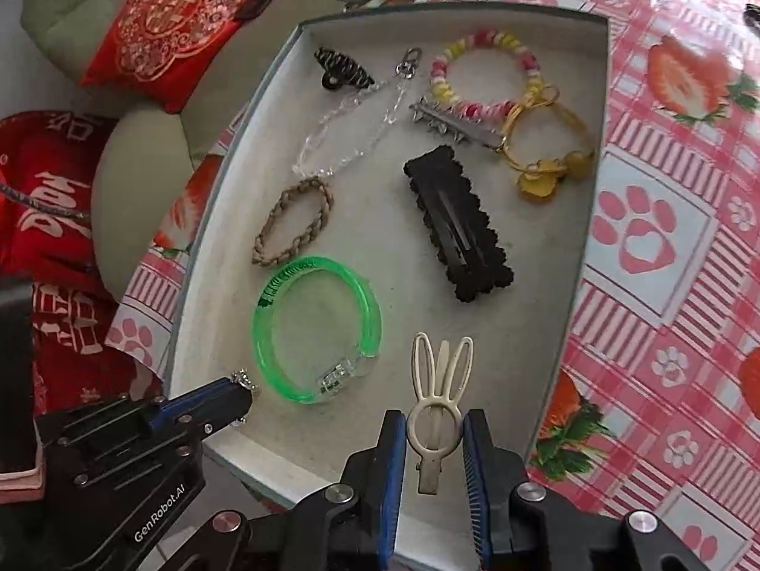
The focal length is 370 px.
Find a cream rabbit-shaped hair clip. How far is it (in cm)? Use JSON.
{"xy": [440, 395], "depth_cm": 12.5}
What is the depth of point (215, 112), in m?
0.40
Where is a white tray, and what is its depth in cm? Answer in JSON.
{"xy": [289, 449], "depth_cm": 19.8}
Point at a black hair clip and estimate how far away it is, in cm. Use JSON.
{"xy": [466, 244], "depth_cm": 16.9}
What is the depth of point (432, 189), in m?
0.18
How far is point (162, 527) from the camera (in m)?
0.10
